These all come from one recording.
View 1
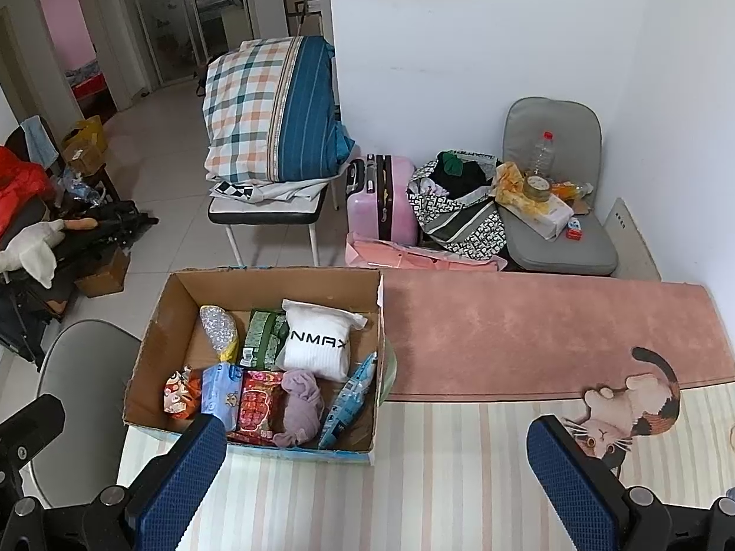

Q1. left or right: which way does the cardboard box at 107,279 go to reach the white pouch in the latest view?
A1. Right

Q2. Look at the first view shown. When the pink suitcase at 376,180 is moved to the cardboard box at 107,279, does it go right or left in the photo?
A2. Left

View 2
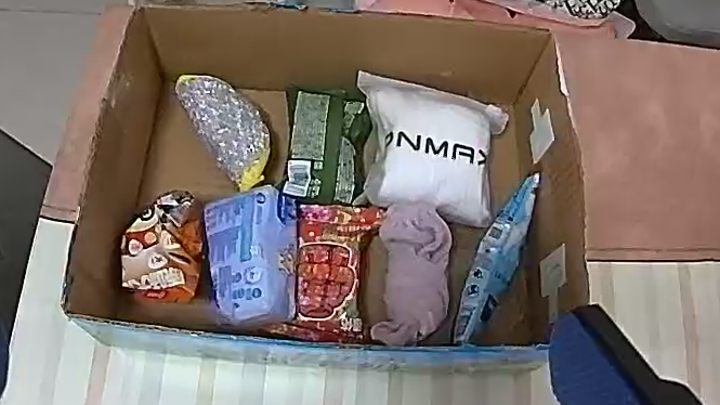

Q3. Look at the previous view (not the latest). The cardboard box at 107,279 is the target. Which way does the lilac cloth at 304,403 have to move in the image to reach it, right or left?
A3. Left

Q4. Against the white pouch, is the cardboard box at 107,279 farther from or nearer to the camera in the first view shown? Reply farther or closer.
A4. Farther

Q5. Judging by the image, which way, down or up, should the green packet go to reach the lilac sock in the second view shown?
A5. Down

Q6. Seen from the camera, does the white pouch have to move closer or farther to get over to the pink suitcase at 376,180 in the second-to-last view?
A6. Farther

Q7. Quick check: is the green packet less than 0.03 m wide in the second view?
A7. No

